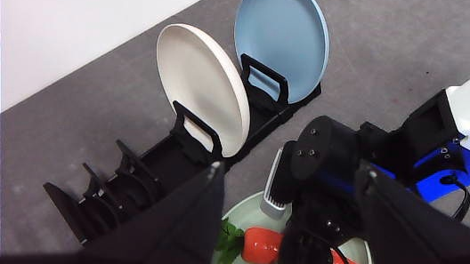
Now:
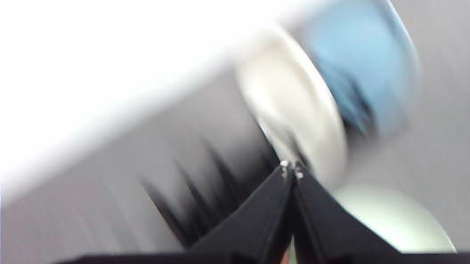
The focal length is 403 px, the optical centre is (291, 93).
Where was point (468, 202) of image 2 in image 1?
hidden
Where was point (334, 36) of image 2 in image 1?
[254, 14]
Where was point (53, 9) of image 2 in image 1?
out of view
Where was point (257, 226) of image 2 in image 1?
on the gripper
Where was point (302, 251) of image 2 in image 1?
on the gripper
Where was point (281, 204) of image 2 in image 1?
on the gripper
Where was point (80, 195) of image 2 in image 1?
out of view
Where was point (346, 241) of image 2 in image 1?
on the gripper
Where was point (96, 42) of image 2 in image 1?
out of view
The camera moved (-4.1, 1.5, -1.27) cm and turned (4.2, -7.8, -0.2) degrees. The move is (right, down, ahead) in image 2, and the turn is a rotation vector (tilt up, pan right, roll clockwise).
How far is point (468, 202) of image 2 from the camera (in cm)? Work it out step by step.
In image 1: hidden, so can't triangulate
Depth ≈ 54.4 cm
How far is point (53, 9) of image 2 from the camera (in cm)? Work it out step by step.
In image 1: out of view, so can't triangulate
Depth ≈ 67.0 cm
